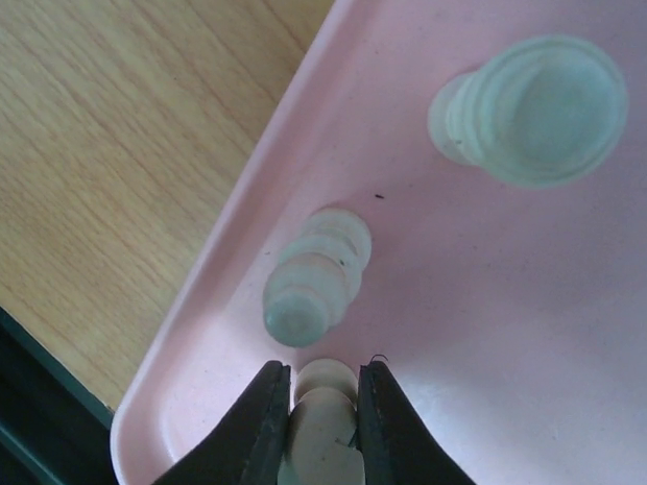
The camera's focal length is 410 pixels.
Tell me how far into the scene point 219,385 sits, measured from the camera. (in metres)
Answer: Estimated at 0.112 metres.
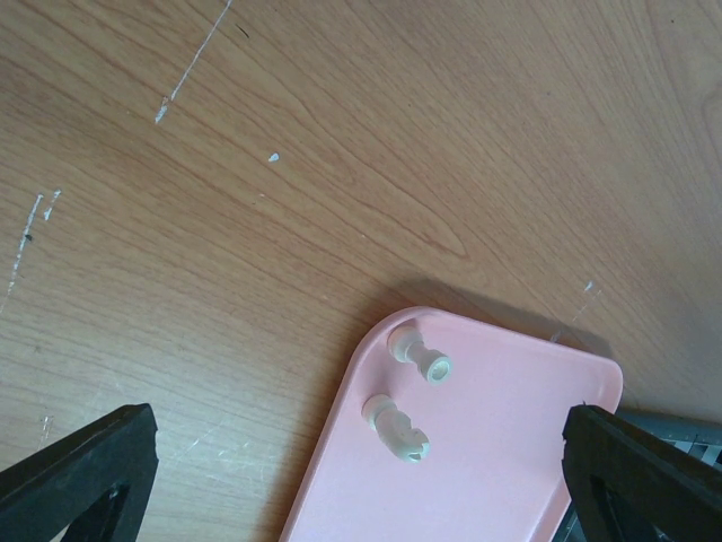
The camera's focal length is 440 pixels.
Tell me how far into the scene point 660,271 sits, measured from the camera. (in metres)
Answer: Estimated at 0.304 metres.
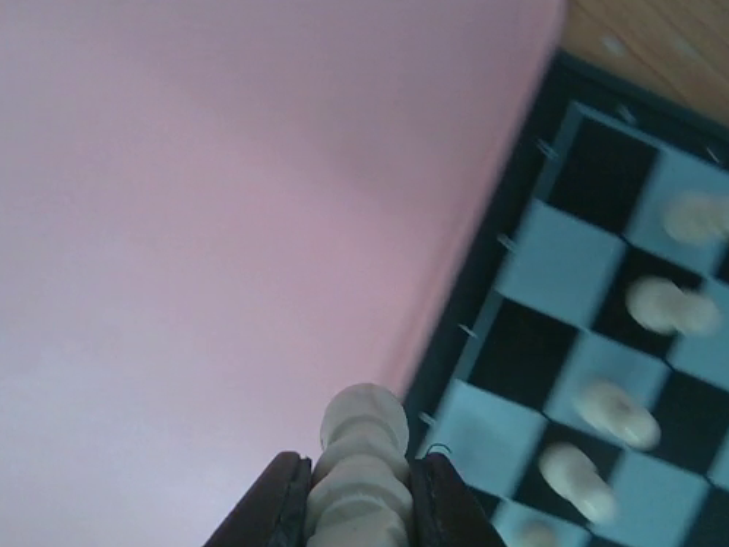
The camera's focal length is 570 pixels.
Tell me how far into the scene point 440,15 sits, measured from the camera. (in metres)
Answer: Estimated at 0.189 metres.
